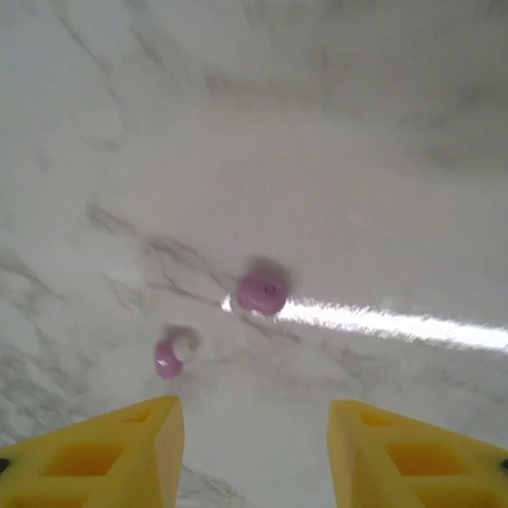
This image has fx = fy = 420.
From the image, the width of the pink earbuds is estimated at 2.1 cm.
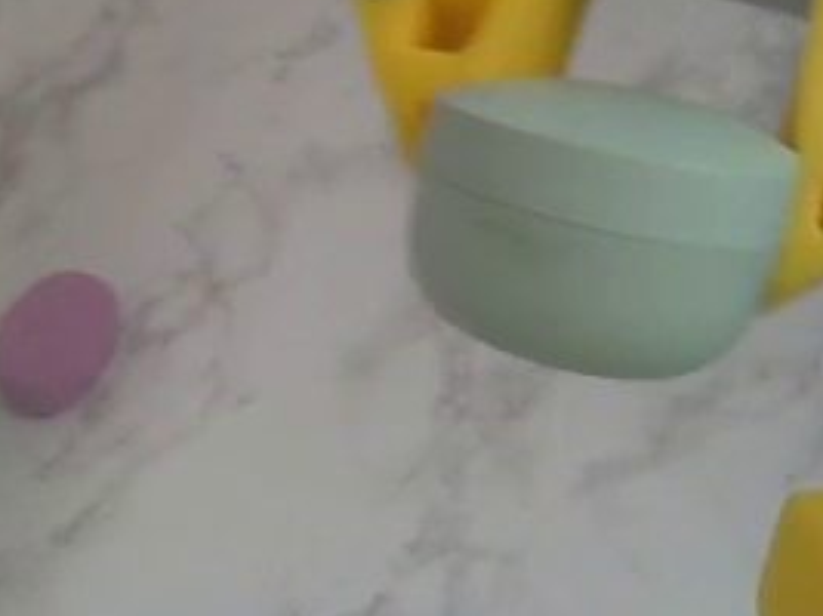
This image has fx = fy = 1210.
From the image, the width of the pink-purple earbud is estimated at 6.0 cm.
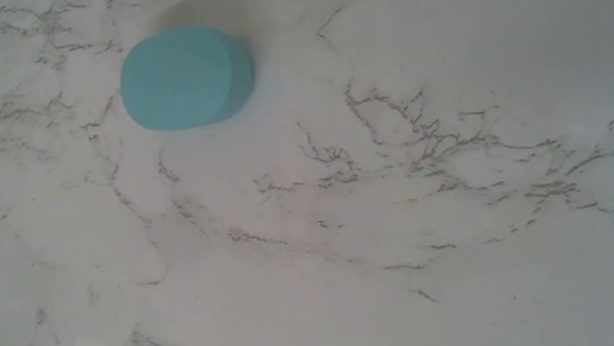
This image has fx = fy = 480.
From the image, the width of the teal case is estimated at 4.0 cm.
